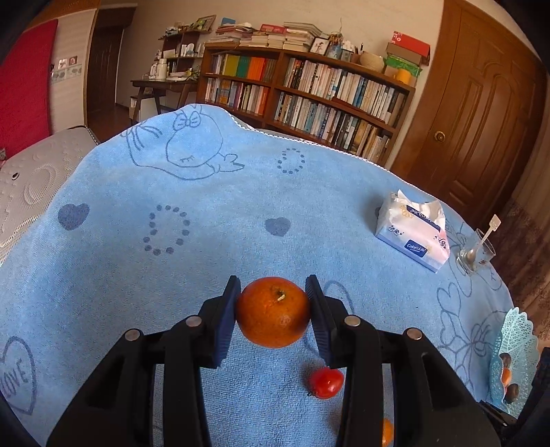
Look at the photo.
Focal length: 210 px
Measured point to point, the surface at (254,213) and the surface at (358,268) are 14.0 cm apart.
The blue cloth at (206,241) is at a depth of 20.5 cm.
From where the picture was taken, the surface at (325,130) is about 117.6 cm away.
